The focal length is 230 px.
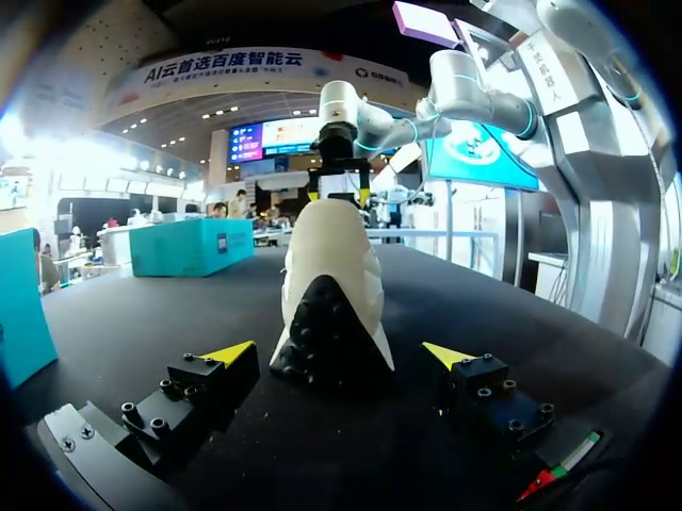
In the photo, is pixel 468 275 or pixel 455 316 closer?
pixel 455 316

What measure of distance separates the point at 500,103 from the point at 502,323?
51.2 cm

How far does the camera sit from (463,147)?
1344mm

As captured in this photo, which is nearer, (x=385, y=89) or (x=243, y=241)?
(x=243, y=241)

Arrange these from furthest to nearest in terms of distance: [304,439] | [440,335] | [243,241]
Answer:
[243,241] > [440,335] > [304,439]

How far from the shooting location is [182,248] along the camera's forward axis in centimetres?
45.6

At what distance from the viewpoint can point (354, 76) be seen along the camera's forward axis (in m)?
4.647

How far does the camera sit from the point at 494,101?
0.337m

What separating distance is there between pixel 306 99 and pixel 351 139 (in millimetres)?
6871

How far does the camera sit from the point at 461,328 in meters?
0.211

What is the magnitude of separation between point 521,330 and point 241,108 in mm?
7387

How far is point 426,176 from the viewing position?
1.455 meters

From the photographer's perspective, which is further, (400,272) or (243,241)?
(243,241)

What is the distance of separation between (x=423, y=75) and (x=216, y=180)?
274.09 inches

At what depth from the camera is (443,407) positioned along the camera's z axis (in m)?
0.071

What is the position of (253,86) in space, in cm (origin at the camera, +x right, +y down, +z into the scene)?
(-204.6, -414.9, 388.9)

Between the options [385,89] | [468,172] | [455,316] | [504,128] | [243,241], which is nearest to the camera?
[455,316]

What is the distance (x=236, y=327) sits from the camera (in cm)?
22.9

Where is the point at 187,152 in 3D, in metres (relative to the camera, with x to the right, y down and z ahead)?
(-4.934, -3.512, 5.475)

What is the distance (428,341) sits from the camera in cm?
19.4

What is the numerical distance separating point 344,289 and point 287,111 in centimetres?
762.6

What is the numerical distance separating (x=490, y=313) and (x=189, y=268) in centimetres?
60.8

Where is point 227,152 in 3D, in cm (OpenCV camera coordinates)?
(-363.9, -353.0, 610.9)
